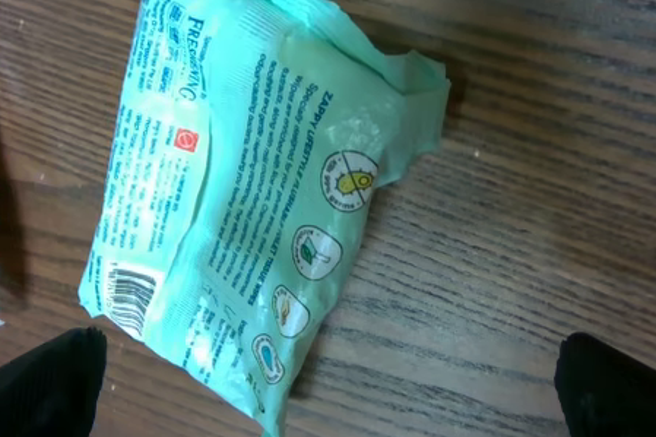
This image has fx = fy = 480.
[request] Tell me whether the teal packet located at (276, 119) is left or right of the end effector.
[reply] Left.
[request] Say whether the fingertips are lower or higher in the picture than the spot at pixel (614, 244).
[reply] Lower.
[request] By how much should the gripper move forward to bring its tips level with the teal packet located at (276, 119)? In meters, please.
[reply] Approx. 0.02 m.
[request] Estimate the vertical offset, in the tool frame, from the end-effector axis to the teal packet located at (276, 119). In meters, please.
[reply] 0.04 m up.
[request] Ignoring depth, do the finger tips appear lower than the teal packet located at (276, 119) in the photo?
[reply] Yes.
